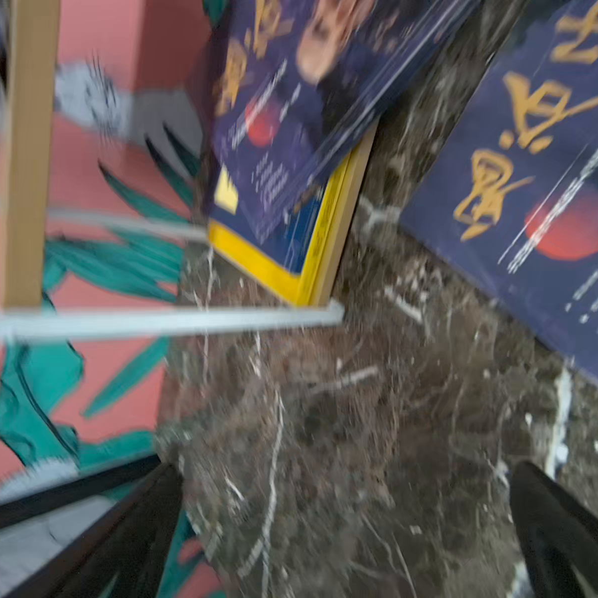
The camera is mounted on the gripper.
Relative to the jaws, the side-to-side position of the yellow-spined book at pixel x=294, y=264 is 3.6 centimetres left.
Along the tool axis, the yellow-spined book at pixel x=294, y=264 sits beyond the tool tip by 16.4 centimetres.
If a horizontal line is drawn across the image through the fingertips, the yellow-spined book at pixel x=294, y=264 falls above it.
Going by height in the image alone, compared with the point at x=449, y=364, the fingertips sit lower.
